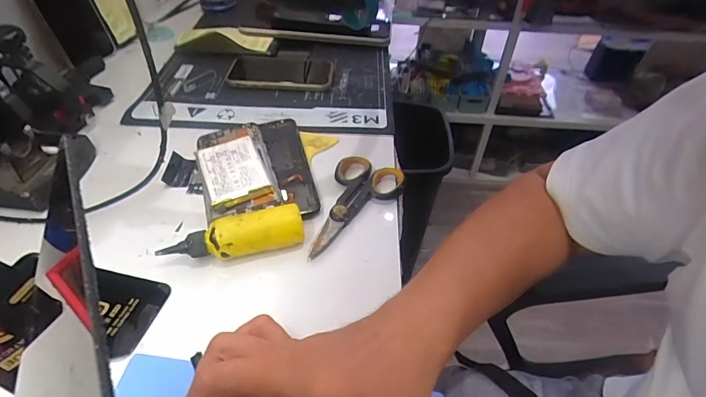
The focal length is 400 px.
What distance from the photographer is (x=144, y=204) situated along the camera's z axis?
398 millimetres

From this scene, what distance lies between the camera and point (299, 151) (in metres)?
0.461

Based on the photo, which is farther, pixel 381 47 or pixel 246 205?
pixel 381 47

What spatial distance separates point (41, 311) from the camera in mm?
315

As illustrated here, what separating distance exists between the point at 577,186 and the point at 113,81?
2.061ft

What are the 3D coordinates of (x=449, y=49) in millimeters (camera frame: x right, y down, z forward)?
(409, -629, 1695)

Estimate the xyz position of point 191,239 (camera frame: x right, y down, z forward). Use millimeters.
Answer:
(-136, 35, 339)

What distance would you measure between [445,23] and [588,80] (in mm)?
681

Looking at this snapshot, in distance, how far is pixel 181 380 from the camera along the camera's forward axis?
0.910 ft

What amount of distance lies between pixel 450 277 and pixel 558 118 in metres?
1.413

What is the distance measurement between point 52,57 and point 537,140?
4.979ft

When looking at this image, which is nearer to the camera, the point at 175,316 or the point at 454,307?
the point at 454,307

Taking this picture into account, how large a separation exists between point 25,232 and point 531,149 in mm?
1549

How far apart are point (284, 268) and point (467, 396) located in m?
0.266

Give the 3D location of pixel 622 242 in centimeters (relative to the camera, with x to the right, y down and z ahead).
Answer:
(22.0, 3.6, 32.8)

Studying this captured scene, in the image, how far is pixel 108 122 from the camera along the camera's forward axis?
0.501m

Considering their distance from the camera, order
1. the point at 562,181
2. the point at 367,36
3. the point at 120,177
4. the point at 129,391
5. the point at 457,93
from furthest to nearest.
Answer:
the point at 457,93 > the point at 367,36 > the point at 120,177 > the point at 562,181 > the point at 129,391

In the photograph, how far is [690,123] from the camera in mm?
266

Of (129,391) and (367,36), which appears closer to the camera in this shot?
(129,391)

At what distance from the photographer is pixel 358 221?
0.396 metres

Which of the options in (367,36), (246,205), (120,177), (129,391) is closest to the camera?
(129,391)

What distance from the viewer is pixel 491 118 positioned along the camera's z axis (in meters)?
1.430

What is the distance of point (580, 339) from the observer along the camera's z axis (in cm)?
112.7
